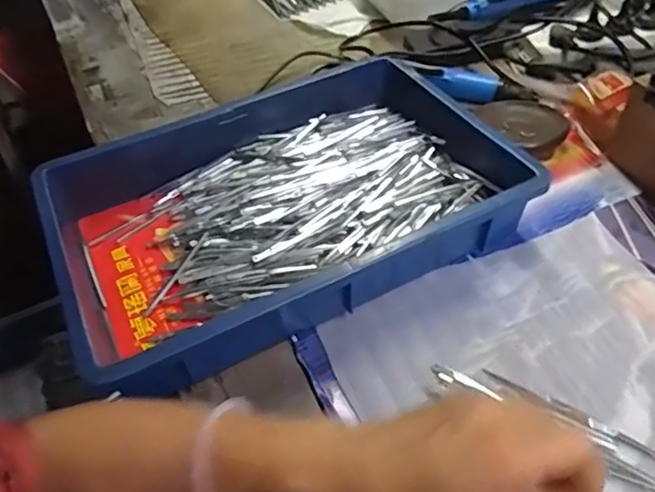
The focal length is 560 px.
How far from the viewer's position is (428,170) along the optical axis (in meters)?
0.600

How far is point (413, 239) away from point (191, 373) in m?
0.212

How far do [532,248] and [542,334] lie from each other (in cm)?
10.1

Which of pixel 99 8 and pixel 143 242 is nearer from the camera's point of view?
pixel 143 242

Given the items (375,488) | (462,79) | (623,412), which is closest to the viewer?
(375,488)

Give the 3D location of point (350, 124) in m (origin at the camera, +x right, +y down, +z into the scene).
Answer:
(0.027, -0.145, 0.668)

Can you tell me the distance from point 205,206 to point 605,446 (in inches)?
17.01

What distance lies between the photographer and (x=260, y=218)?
0.569m

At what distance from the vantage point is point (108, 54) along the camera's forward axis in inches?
35.53

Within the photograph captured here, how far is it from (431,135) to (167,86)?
0.418m

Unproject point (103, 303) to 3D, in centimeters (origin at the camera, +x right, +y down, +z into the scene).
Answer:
(-21.6, 5.5, 53.1)

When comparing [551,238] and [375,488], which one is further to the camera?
[551,238]

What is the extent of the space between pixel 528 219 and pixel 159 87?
0.559 meters

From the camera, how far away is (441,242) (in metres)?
0.497

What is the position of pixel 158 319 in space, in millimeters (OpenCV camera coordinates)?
(-158, 69, 517)

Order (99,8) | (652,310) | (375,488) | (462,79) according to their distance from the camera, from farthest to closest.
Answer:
(99,8) > (462,79) > (652,310) > (375,488)

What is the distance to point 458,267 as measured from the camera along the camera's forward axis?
1.774 feet

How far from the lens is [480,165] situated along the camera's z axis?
592mm

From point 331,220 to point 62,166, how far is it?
284mm

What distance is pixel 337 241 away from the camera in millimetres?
544

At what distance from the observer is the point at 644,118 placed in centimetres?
57.2

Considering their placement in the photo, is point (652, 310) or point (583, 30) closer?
point (652, 310)

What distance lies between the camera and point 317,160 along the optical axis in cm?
62.2
